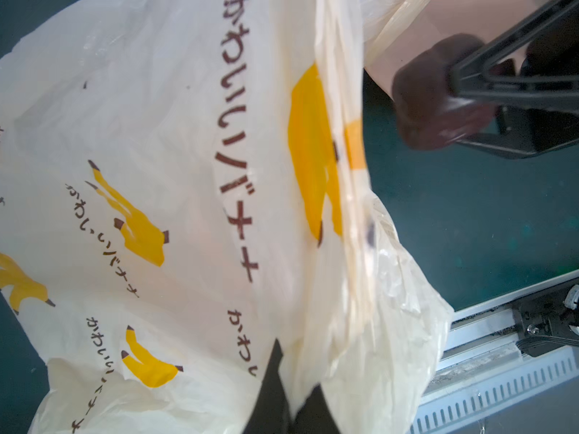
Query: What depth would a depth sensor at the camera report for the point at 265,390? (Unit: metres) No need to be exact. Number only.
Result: 0.07
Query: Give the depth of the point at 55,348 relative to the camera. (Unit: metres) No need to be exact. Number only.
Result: 0.21
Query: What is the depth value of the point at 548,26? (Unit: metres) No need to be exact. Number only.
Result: 0.14
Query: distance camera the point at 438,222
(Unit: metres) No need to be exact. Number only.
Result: 0.31
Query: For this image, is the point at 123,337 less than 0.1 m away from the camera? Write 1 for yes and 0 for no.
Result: 0
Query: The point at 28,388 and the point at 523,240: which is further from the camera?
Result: point at 523,240
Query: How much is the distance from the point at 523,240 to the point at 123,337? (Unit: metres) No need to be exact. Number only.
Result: 0.47
